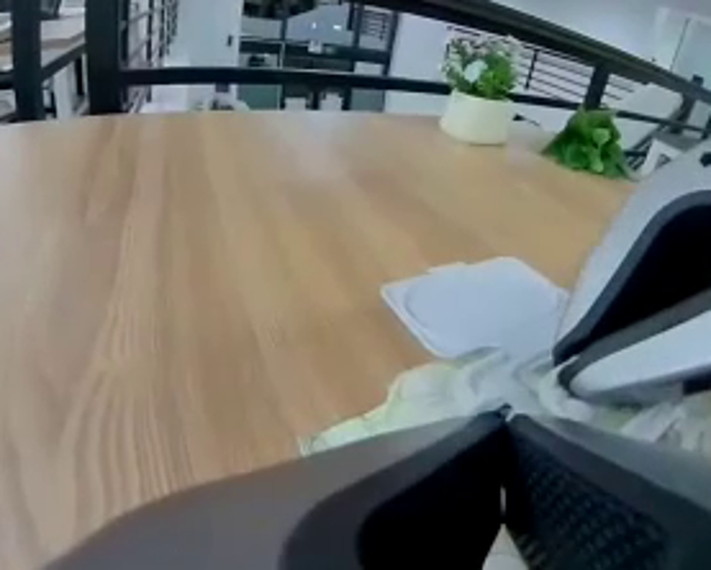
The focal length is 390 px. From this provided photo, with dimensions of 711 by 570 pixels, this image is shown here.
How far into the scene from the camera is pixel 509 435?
0.10 metres

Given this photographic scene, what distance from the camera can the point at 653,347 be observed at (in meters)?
0.10

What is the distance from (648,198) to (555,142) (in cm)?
55.9

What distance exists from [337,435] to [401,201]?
28.3 centimetres

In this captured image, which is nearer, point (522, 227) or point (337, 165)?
point (522, 227)

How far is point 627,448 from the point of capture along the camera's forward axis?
75mm

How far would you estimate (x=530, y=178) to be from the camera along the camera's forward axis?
49.1 centimetres

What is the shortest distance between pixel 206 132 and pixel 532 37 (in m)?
0.86

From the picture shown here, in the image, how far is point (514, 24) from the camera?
77.7 centimetres

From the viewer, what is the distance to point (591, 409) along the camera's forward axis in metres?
0.12

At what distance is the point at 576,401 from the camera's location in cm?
12.7

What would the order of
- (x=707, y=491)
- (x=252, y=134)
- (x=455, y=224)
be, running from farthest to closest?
1. (x=252, y=134)
2. (x=455, y=224)
3. (x=707, y=491)

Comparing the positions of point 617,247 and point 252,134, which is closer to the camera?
point 617,247

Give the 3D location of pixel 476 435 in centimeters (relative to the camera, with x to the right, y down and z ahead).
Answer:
(3.0, 4.1, 9.8)

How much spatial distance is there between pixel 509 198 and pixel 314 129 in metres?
0.30

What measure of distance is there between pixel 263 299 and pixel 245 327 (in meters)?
0.03

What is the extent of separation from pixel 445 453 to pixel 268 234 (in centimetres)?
26.4

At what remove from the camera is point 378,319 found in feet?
0.84

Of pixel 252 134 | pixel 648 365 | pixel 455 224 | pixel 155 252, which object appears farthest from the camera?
pixel 252 134

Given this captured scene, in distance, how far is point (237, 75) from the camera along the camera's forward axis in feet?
2.44

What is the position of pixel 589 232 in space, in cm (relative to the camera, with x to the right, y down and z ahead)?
(25.5, -5.4, 37.3)

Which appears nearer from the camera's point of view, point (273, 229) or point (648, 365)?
point (648, 365)

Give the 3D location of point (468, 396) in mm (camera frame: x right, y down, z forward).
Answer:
(41, 43, 143)
